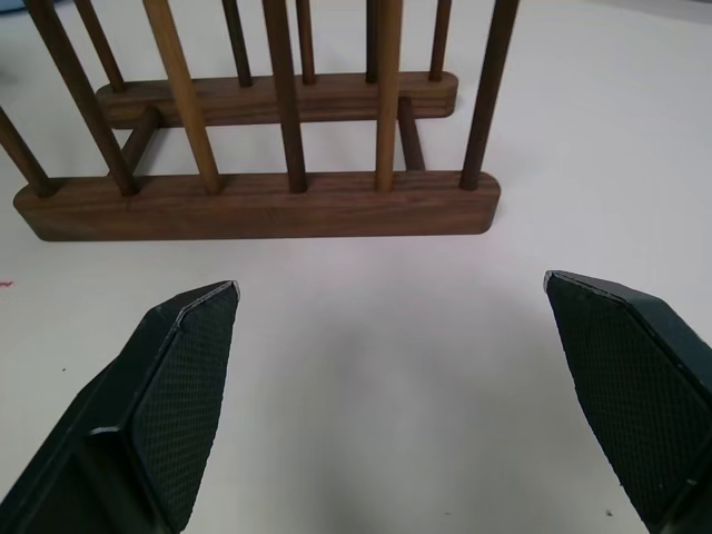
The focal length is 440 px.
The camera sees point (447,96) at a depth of 0.25 m.
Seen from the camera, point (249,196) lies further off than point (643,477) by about 0.12 m.
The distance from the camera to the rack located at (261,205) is 0.18 m.
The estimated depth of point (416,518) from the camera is 0.12 m.
